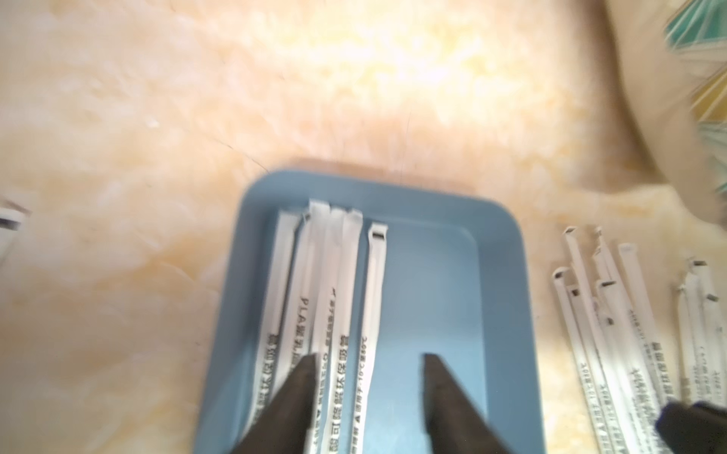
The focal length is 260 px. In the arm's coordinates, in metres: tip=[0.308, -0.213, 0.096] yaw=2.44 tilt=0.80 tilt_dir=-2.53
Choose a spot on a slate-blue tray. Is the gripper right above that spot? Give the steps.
Slate-blue tray: pixel (455, 300)
Where the gripper would land: (337, 343)
Offset right in the picture: about 0.092 m
Offset up in the picture: about 0.026 m
Picture right, in the arm's axes = (cos(yaw), sin(yaw)) = (cos(2.44), sin(2.44)) = (-0.764, 0.645)
Picture up, in the arm's axes = (-sin(yaw), cos(yaw)) = (-0.645, -0.764)
Move = offset right * picture right + offset up * picture up = 0.092 * (-0.764, 0.645) + 0.026 * (-0.645, -0.764) = (-0.087, 0.039) m
Target = tip + move = (0.308, -0.213) + (-0.087, 0.039) = (0.221, -0.174) m
Length of the move = sqrt((-0.087)^2 + 0.039^2) = 0.095 m
Lined up (within 0.02 m)? 0.095 >= 0.02, so no
